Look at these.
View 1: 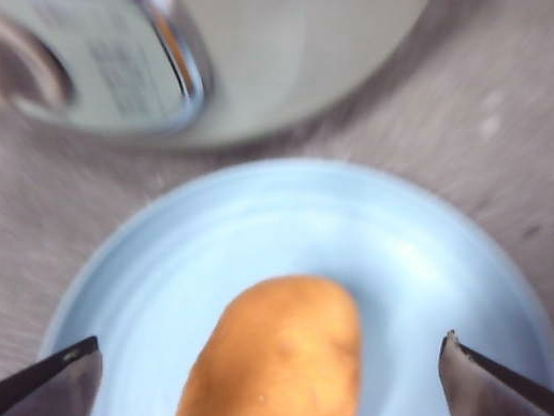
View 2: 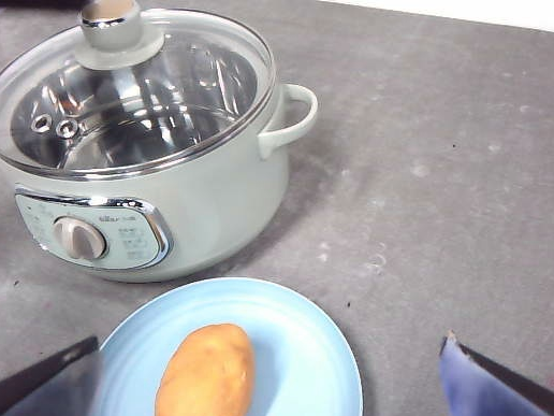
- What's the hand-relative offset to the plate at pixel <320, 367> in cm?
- 3.7 cm right, 13.8 cm down, 19.6 cm forward
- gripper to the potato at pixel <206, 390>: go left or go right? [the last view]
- left
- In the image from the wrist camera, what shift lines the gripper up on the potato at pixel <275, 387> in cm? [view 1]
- 0.1 cm right, 2.0 cm down
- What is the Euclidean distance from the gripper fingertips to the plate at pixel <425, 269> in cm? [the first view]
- 10.5 cm
